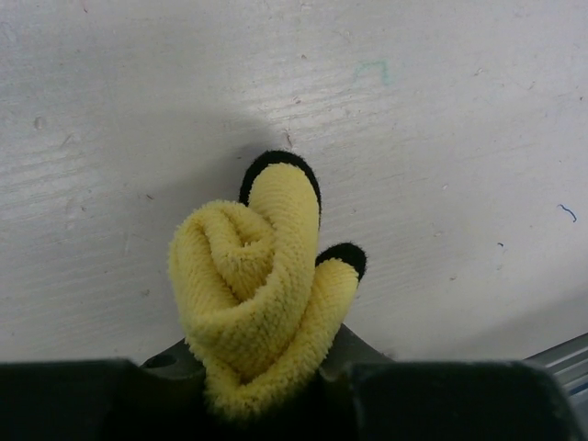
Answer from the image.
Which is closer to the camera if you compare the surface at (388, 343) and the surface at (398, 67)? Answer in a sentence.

Of the surface at (398, 67) and the surface at (388, 343), the one nearer the lens is the surface at (398, 67).

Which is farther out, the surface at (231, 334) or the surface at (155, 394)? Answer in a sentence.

Comparing the surface at (155, 394) and the surface at (231, 334), the more distant object is the surface at (231, 334).

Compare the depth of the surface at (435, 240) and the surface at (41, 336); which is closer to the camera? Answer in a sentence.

Of the two, the surface at (435, 240) and the surface at (41, 336), the one nearest the camera is the surface at (41, 336).

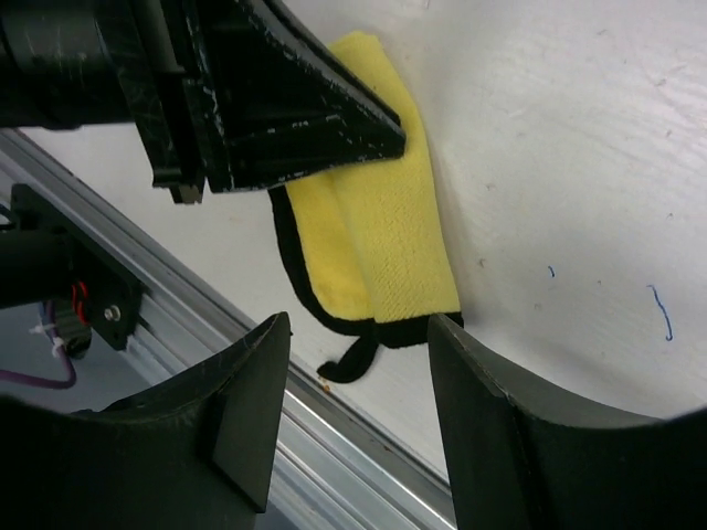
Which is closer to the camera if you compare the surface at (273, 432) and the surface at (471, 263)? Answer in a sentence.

Of the surface at (471, 263) and the surface at (273, 432), the one nearer the lens is the surface at (273, 432).

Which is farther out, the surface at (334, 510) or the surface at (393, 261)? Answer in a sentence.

Comparing the surface at (393, 261) and the surface at (334, 510), the more distant object is the surface at (334, 510).

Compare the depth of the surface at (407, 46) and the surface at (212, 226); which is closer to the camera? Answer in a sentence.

Of the two, the surface at (407, 46) and the surface at (212, 226), the one nearest the camera is the surface at (407, 46).

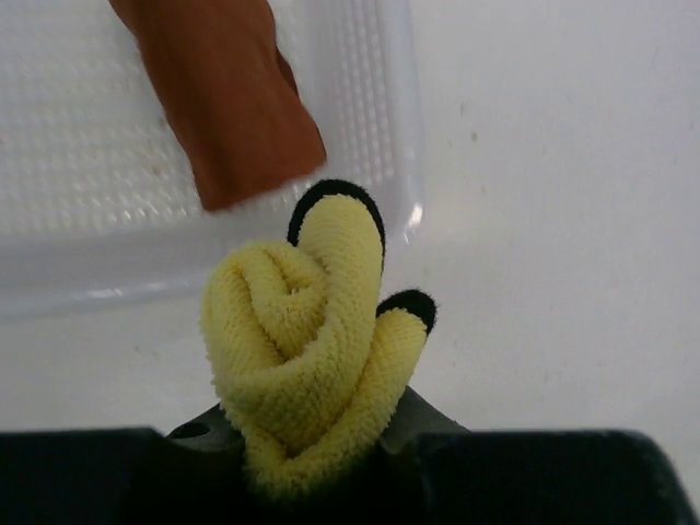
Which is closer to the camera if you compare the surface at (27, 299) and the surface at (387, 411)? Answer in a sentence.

Of the surface at (387, 411) and the surface at (27, 299), the one nearer the lens is the surface at (387, 411).

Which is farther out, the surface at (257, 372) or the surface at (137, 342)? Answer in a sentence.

Comparing the surface at (137, 342) and the surface at (257, 372), the more distant object is the surface at (137, 342).

